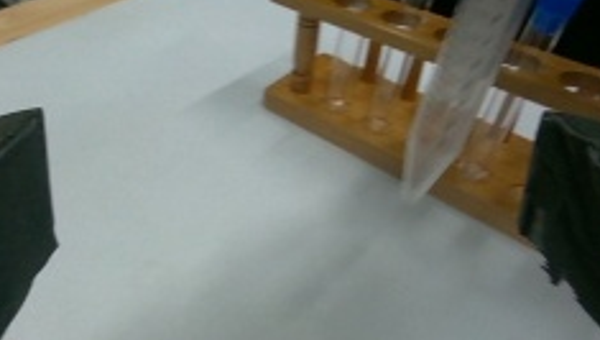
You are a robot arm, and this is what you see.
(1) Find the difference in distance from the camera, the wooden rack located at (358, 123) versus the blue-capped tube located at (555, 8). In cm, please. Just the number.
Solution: 9.4
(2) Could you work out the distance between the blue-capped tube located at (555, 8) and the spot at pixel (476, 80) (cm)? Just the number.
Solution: 12.1
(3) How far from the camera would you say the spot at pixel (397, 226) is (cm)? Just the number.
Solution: 30.1
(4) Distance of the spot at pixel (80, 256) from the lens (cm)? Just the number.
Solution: 26.3
